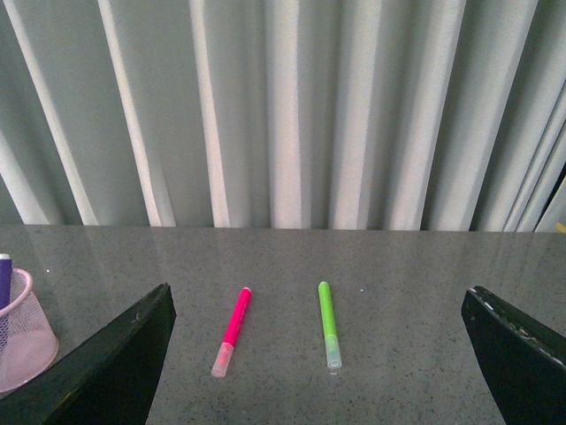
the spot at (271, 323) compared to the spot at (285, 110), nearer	spot at (271, 323)
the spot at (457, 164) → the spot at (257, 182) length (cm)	34.9
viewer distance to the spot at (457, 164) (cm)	58.5
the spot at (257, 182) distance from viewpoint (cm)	66.5
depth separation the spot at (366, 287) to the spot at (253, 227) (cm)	20.2
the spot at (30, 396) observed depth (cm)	6.1
